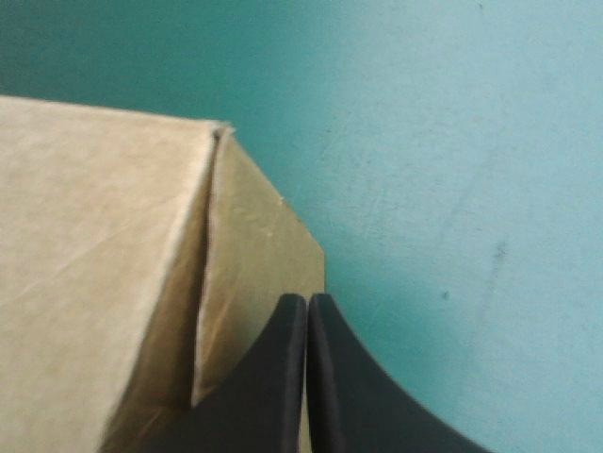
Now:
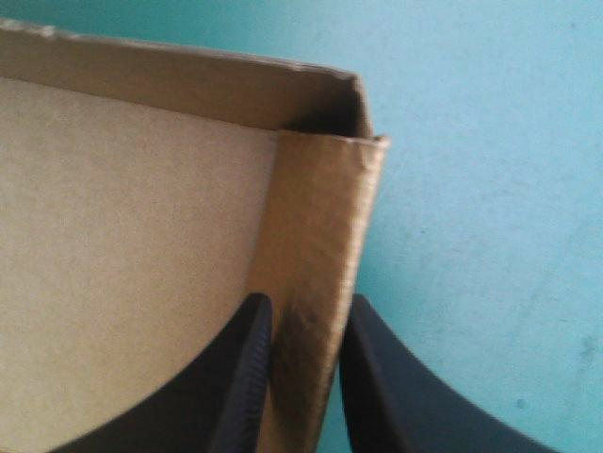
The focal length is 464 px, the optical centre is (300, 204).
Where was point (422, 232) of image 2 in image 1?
[367, 163]
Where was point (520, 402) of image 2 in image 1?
[446, 294]
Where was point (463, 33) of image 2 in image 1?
[398, 16]
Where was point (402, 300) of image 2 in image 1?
[351, 215]
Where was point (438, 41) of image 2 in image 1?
[379, 22]
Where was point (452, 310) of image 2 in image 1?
[390, 221]
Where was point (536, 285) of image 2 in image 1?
[456, 201]
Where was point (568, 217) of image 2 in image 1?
[481, 148]
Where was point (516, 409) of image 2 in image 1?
[443, 300]
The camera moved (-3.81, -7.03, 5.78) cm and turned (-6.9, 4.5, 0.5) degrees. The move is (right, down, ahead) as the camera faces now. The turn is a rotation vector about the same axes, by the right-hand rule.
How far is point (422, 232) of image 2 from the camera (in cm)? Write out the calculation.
Same point in image 1: (367, 163)
Lens distortion: small
Without the rotation = (367, 163) rotated by (6.9, -4.5, -0.5) degrees = (330, 106)
Disparity in y = 106 - 232 = -126 px
Pixels from centre = 106 - 204 = -98 px
Depth = (focal length * move down - pixels from centre * move ahead) / disparity = (464 * (-7.03) - (-98) * 5.78) / (-126) = (-3261.92 - (-566.44)) / (-126) = -2695.48 / (-126) = 21.4 cm
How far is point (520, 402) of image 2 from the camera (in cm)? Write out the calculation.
Same point in image 1: (446, 294)
Lens distortion: small
Without the rotation = (446, 294) rotated by (6.9, -4.5, -0.5) degrees = (405, 235)
Disparity in y = 235 - 402 = -167 px
Pixels from centre = 235 - 204 = 31 px
Depth = (focal length * move down - pixels from centre * move ahead) / disparity = (464 * (-7.03) - 31 * 5.78) / (-167) = (-3261.92 - 179.18) / (-167) = -3441.1 / (-167) = 20.6 cm
